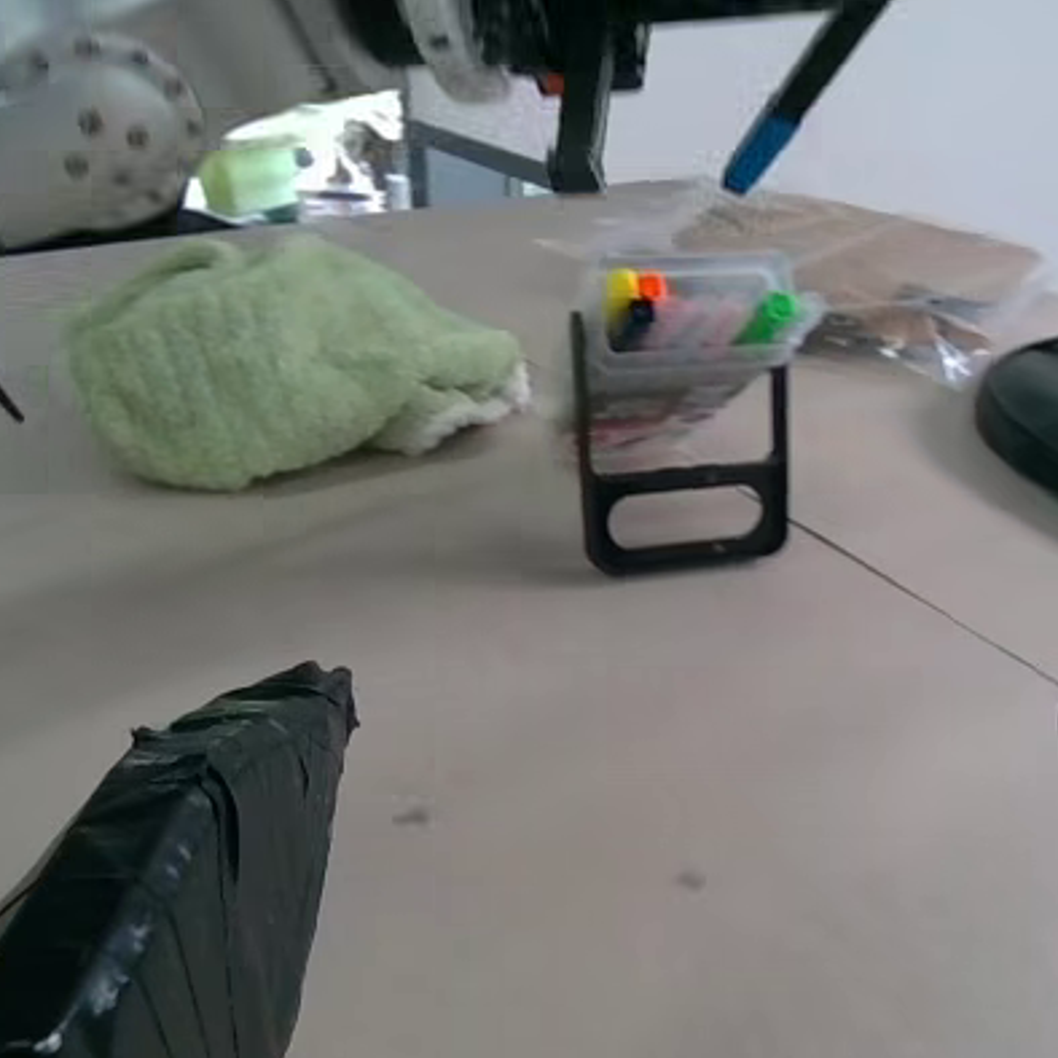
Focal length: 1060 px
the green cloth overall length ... 15 cm.
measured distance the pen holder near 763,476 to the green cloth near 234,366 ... 20 cm.
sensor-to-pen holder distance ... 36 cm.
